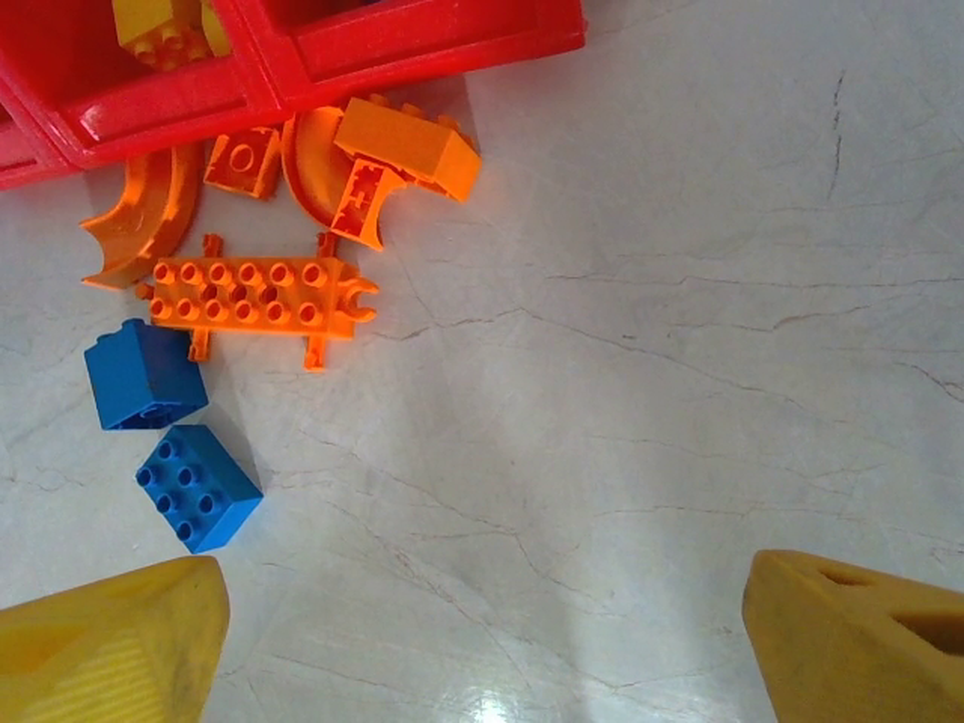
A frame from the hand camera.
As far as I can tell, the blue lego at <145, 383> is 25.0 centimetres from the camera.
The side offset from the fingertips to the blue lego at <145, 383> works out to 14.2 centimetres left.
